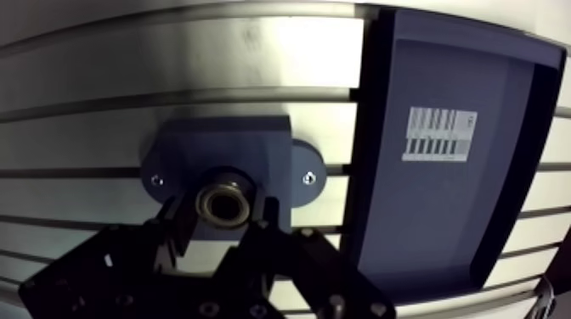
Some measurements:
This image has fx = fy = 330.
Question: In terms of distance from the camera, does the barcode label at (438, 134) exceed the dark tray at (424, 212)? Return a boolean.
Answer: false

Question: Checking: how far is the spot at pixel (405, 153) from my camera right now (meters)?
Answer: about 0.196 m

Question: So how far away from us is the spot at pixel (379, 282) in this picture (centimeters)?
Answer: about 24.7 cm

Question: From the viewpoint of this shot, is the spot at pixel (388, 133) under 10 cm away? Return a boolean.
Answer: false

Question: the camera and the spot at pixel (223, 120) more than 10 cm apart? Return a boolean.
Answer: true

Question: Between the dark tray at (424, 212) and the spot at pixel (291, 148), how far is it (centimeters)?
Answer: about 11.7 cm

